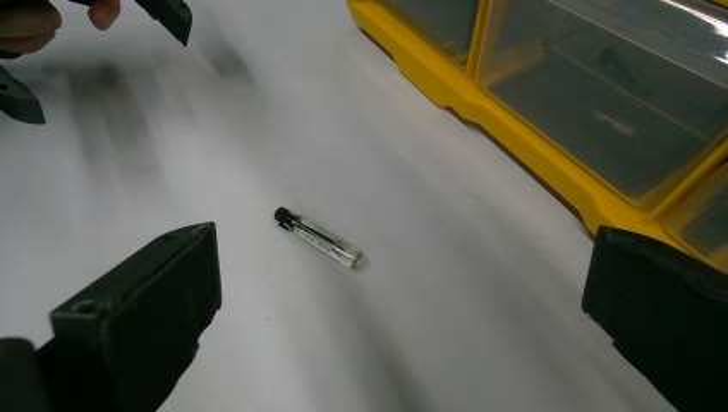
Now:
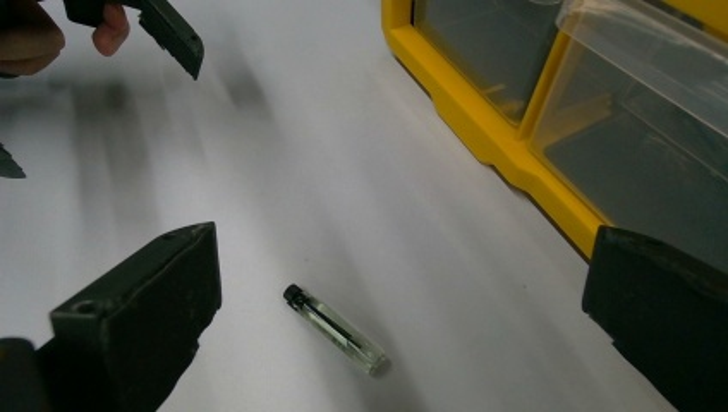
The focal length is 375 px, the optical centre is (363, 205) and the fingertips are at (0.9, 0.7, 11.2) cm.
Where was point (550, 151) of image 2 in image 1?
[494, 87]
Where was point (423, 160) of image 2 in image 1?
[389, 109]
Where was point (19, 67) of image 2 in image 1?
[21, 45]
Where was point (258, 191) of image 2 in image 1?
[246, 143]
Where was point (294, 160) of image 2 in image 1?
[277, 117]
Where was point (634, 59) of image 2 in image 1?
out of view
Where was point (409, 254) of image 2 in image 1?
[381, 181]
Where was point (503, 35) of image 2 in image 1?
out of view
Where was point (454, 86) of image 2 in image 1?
[411, 44]
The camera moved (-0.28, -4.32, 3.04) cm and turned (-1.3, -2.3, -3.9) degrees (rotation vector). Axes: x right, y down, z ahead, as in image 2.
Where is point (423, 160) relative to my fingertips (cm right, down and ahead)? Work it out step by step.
In image 1: (389, 109)
Lens distortion: small
Corrected for the turn = (389, 109) rotated by (1.3, 2.3, 3.9) degrees = (411, 102)
Disparity in y = 102 − 160 = -58 px
Pixels from centre = 102 − 205 = -103 px
Depth = (focal length × move down − pixels from centre × move ahead) / disparity = (375 × (-4.32) − (-103) × 3.04) / (-58) = (-1620 − (-313.12)) / (-58) = -1306.88 / (-58) = 22.5 cm
Right of the camera = (x − centre x) × depth / focal length = (423 − 363) × 22.5 / 375 = 3.6 cm
Down from the camera = (y − centre y) × depth / focal length = (160 − 205) × 22.5 / 375 = -2.7 cm
From the fingertips = (right, down, depth) − fingertips = (3.6, -2.7, 22.5) − (0.9, 0.7, 11.2) = (2.7, -3.4, 11.3) cm
Is that point where the fingertips would close? no
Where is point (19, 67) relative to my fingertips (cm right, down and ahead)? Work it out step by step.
In image 1: (21, 45)
Lens distortion: small
Corrected for the turn = (21, 45) rotated by (1.3, 2.3, 3.9) degrees = (56, 19)
Disparity in y = 19 − 67 = -48 px
Pixels from centre = 19 − 205 = -186 px
Depth = (focal length × move down − pixels from centre × move ahead) / disparity = (375 × (-4.32) − (-186) × 3.04) / (-48) = (-1620 − (-565.44)) / (-48) = -1054.56 / (-48) = 22.0 cm
Right of the camera = (x − centre x) × depth / focal length = (19 − 363) × 22.0 / 375 = -20.2 cm
Down from the camera = (y − centre y) × depth / focal length = (67 − 205) × 22.0 / 375 = -8.1 cm
From the fingertips = (right, down, depth) − fingertips = (-20.2, -8.1, 22.0) − (0.9, 0.7, 11.2) = (-21.1, -8.8, 10.8) cm
Is that point where the fingertips would close? no
